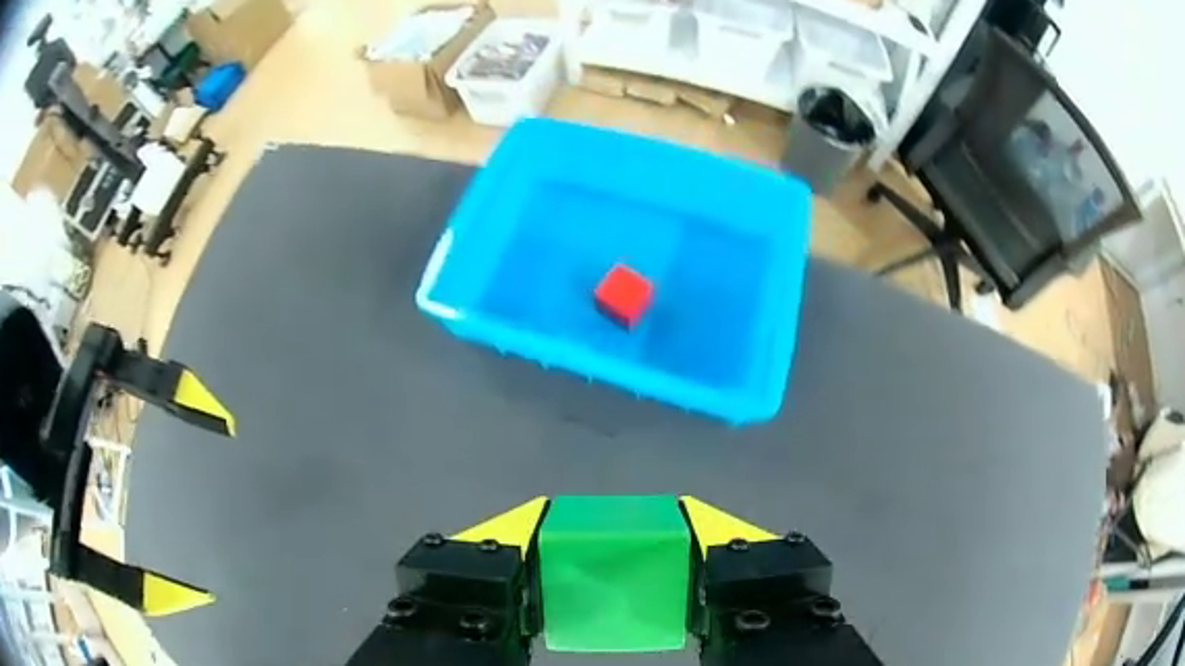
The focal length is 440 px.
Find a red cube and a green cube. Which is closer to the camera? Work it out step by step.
Red cube: at (621, 295), depth ≈ 28.6 cm
Green cube: at (611, 577), depth ≈ 8.8 cm
Depths: 8.8 < 28.6
Closer: green cube
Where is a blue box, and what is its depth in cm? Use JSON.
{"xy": [461, 287], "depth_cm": 28.9}
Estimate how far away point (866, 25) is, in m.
0.81
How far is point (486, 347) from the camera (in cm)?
30.6
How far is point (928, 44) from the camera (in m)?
0.77
